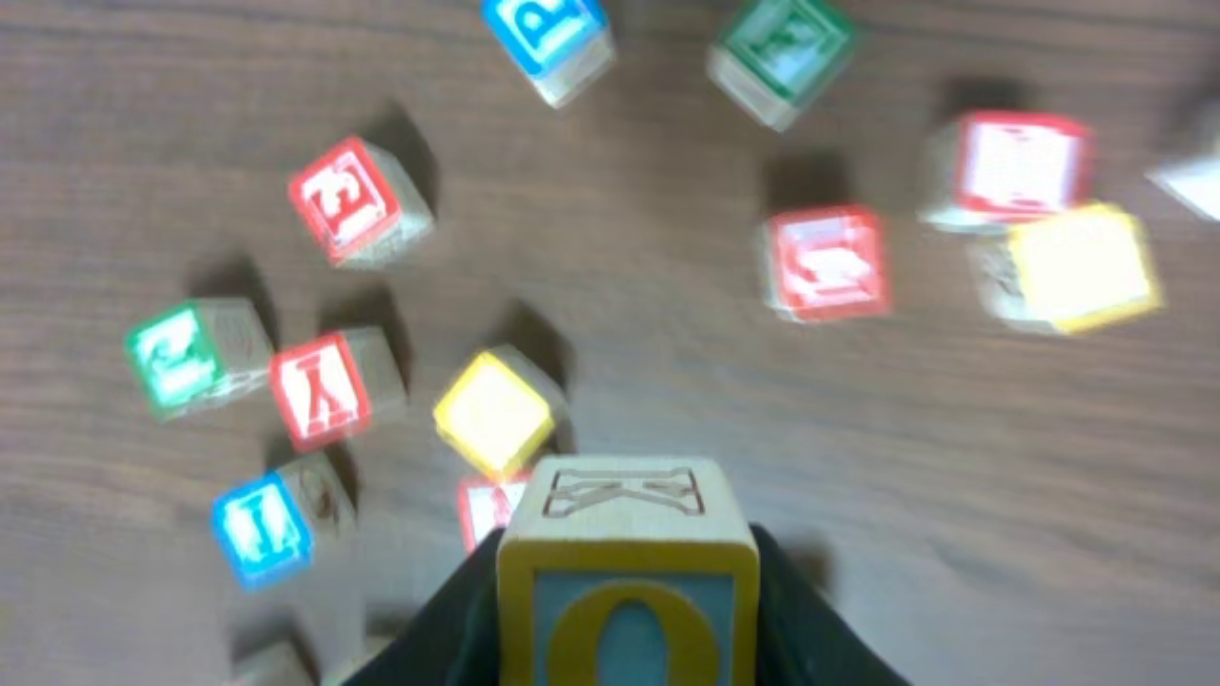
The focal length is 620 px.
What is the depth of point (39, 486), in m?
0.256
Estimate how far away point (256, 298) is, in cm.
24.1
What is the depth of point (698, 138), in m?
0.222
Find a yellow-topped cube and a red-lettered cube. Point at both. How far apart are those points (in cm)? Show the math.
Yellow-topped cube: at (498, 412), depth ≈ 20.6 cm
Red-lettered cube: at (824, 267), depth ≈ 19.3 cm
Offset in the image plane ≈ 11.4 cm
Depth offset = 20.6 - 19.3 = 1.3 cm
Total distance = √(offset in the image plane² + depth offset²) = √(11.4² + 1.3²) = 11.5 cm
